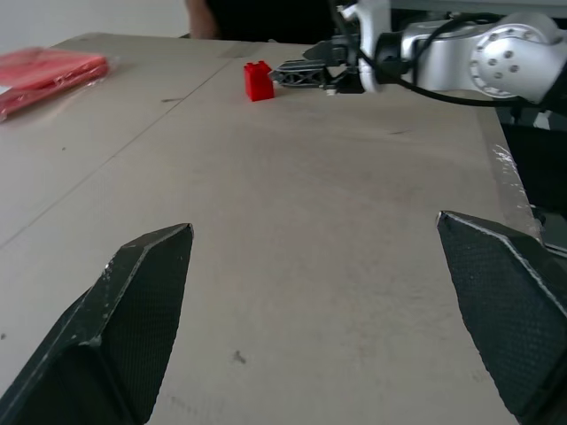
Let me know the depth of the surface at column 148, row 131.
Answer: 42.0cm
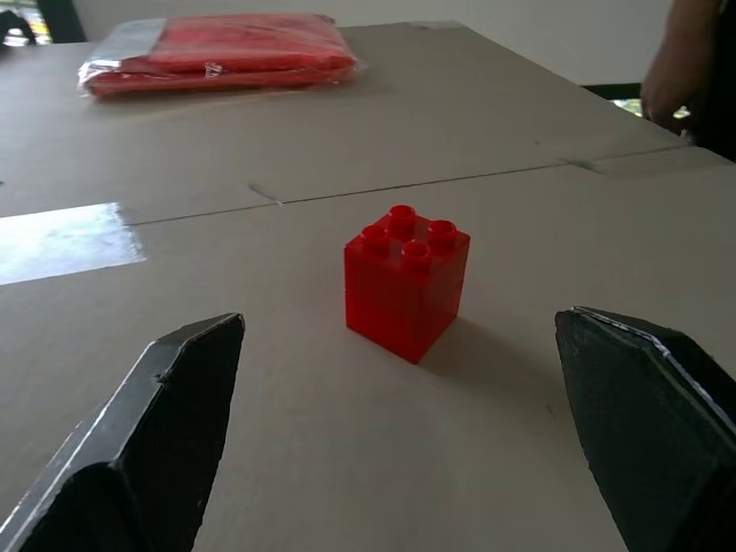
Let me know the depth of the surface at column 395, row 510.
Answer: 12.3cm
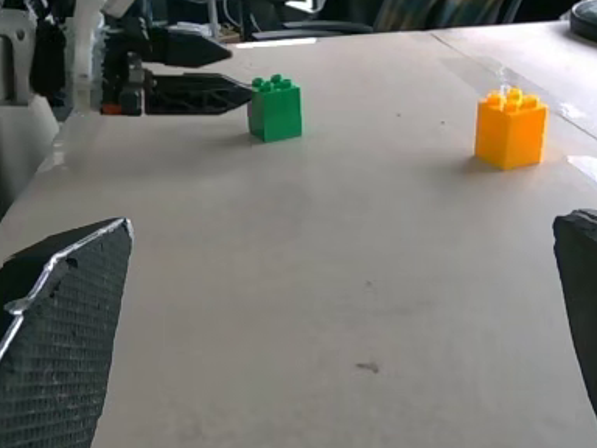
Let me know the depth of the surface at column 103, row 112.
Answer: 40.3cm
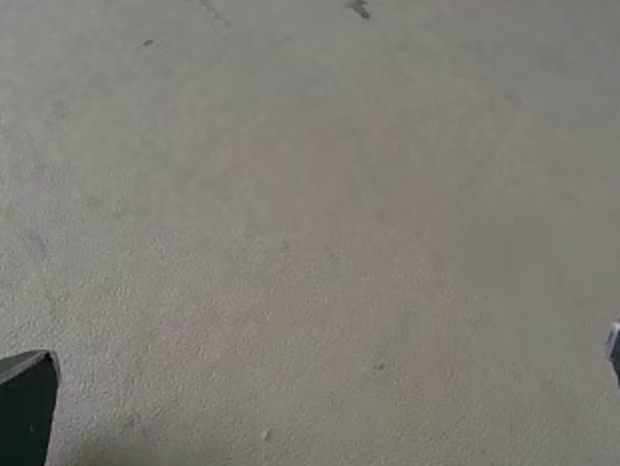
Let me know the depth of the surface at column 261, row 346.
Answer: 12.1cm
